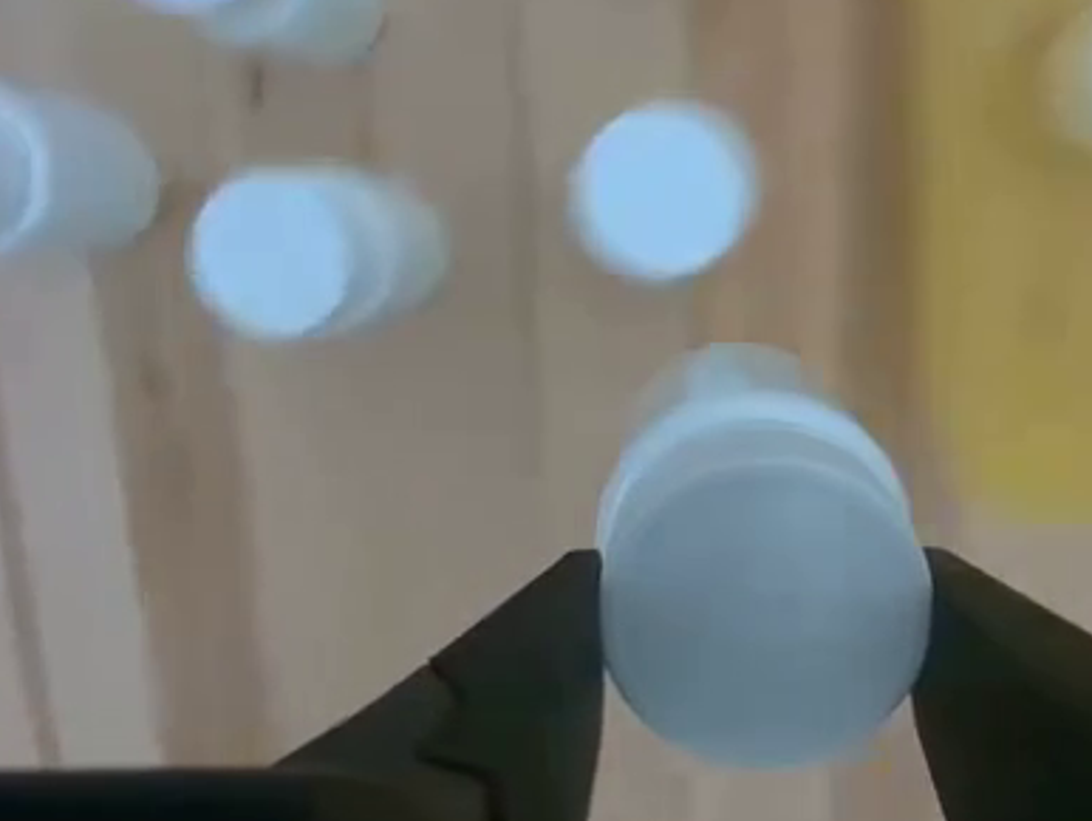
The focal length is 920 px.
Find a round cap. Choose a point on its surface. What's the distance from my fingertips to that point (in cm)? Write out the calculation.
Where the fingertips would meet: at (756, 582), depth ≈ 10.9 cm
Round cap: at (669, 176), depth ≈ 19.1 cm
Ahead = object depth - fingertip depth = 19.1 - 10.9 = 8.2 cm
Right of the fingertips ≈ -1.0 cm
Down from the fingertips ≈ -7.0 cm
Total distance = sqrt(ahead^2 + right^2 + down^2) = sqrt(8.2^2 + (-1.0)^2 + (-7.0)^2) = 10.8 cm
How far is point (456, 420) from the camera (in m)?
0.277
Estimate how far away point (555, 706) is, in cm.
7.5
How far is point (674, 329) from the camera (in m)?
0.268
